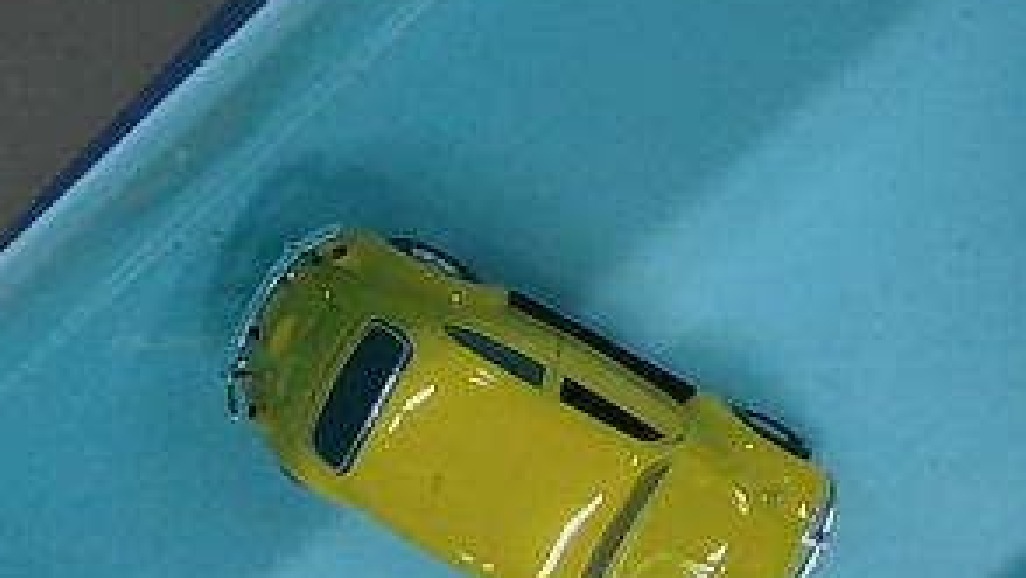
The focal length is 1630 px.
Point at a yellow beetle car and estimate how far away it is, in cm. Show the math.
Pixel: (428, 397)
Edge pixels: (463, 570), (586, 326)
Apparent size = sqrt((586 - 463)^2 + (570 - 326)^2) = 273 px
True size: about 4.9 cm
Depth = focal length * true size / apparent size = 1630 * 4.9 / 273 = 29.3 cm
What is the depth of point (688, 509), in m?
0.286
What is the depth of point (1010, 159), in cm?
30.6
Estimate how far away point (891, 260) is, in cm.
30.9
